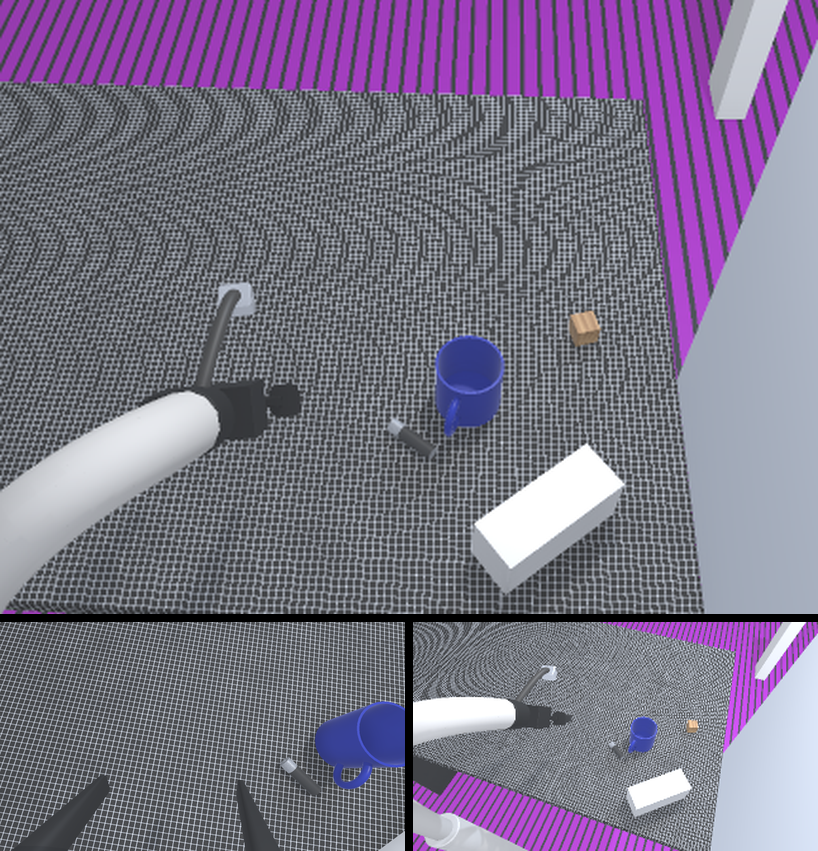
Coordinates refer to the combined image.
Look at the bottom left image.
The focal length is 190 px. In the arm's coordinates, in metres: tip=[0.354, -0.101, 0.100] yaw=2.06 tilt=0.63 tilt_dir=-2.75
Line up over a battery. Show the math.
Battery: at (300, 776)
Where the gripper would land if lowered straight down: (183, 777)
Error right in the picture ~ 0.174 m
Error up in the picture ~ 0.006 m
Picture right, in the arm's axes = (cos(yaw), sin(yaw)) = (cos(2.06), sin(2.06)) = (-0.470, 0.883)
Picture up, in the arm's axes = (-sin(yaw), cos(yaw)) = (-0.883, -0.470)
Move = error right * picture right + error up * picture up = 0.174 * (-0.470, 0.883) + 0.006 * (-0.883, -0.470) = (-0.087, 0.151) m
New position = tip + move = (0.354, -0.101) + (-0.087, 0.151) = (0.267, 0.050) m
Distance to move = sqrt((-0.087)**2 + 0.151**2) = 0.174 m
Lined up already (within 0.02 m)? 0.174 >= 0.02, so no
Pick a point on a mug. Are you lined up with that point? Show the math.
Mug: at (374, 735)
Where the gripper would land if lowered straight down: (183, 777)
Error right in the picture ~ 0.290 m
Error up in the picture ~ 0.072 m
Picture right, in the arm's axes = (cos(yaw), sin(yaw)) = (cos(2.06), sin(2.06)) = (-0.470, 0.883)
Picture up, in the arm's axes = (-sin(yaw), cos(yaw)) = (-0.883, -0.470)
Move = error right * picture right + error up * picture up = 0.290 * (-0.470, 0.883) + 0.072 * (-0.883, -0.470) = (-0.200, 0.222) m
New position = tip + move = (0.354, -0.101) + (-0.200, 0.222) = (0.154, 0.121) m
Distance to move = sqrt((-0.200)**2 + 0.222**2) = 0.299 m
Lined up (within 0.02 m)? 0.299 >= 0.02, so no
